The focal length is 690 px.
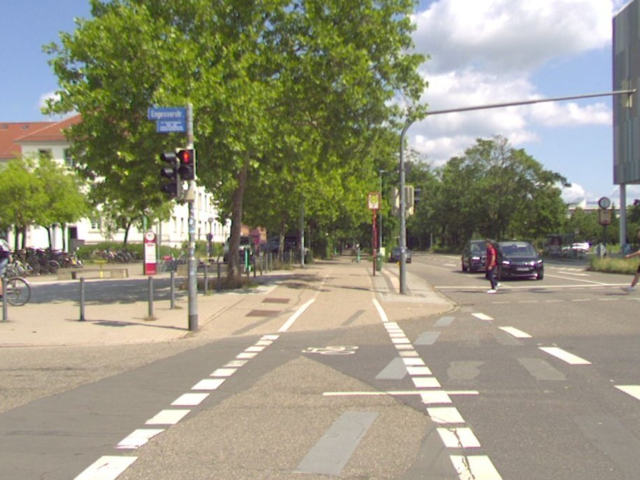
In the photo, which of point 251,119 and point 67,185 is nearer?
point 251,119

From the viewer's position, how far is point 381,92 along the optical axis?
22673 mm

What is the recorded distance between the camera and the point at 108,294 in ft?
63.2

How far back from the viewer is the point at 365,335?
10.7 metres

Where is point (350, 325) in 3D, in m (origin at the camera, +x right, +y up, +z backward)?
(0.55, -1.47, -12.28)

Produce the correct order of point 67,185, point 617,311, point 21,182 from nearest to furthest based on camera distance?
point 617,311
point 21,182
point 67,185

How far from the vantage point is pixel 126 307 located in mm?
15379

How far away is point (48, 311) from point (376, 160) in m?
12.9

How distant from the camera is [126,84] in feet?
54.4

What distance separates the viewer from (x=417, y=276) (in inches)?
1011

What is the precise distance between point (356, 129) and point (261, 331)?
14354 millimetres

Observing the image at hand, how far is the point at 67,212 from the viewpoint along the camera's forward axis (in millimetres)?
37120

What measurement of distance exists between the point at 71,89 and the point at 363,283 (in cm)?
1080

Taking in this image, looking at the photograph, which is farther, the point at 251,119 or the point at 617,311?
the point at 251,119

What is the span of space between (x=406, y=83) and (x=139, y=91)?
24.3ft

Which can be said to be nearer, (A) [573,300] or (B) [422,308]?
(B) [422,308]

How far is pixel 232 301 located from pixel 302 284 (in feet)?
18.8

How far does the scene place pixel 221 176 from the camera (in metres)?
16.8

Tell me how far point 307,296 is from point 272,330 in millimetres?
6437

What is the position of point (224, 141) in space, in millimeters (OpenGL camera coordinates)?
(-2299, 2318, -16737)

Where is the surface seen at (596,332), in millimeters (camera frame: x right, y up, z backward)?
(4181, -1359, -10463)

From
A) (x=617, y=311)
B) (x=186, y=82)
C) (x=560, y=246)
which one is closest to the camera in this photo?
(x=617, y=311)

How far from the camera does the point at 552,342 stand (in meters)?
9.51
